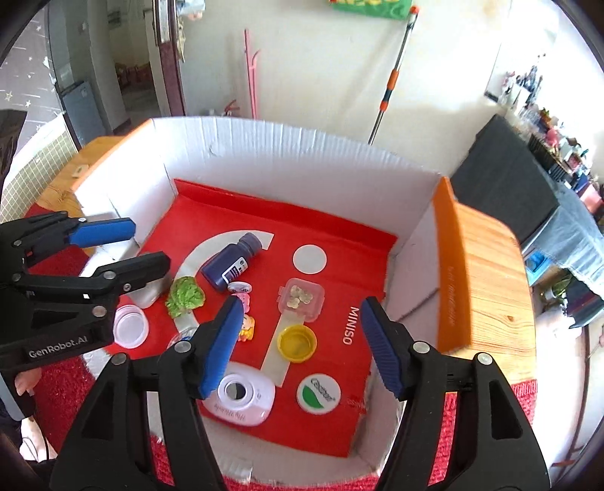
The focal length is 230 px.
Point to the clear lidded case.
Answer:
(301,299)

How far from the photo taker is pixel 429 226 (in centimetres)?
16.1

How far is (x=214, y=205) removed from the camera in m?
0.254

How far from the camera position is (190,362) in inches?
2.61

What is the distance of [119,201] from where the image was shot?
0.175 metres

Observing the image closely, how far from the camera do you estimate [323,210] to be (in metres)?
0.221

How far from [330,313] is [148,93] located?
398.3 centimetres

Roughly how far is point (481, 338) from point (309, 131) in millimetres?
278

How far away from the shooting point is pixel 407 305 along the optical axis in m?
0.157

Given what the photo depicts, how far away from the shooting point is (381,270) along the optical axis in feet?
0.720

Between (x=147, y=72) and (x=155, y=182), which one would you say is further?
(x=147, y=72)

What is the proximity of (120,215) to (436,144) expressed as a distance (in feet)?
4.305

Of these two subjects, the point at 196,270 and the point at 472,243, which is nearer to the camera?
the point at 196,270

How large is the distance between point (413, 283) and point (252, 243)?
141mm

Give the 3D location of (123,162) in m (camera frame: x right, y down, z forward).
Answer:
(-0.167, -0.074, 0.164)

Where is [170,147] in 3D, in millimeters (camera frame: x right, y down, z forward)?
(-137, -99, 206)

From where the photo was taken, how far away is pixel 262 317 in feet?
0.622

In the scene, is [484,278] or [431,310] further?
[484,278]
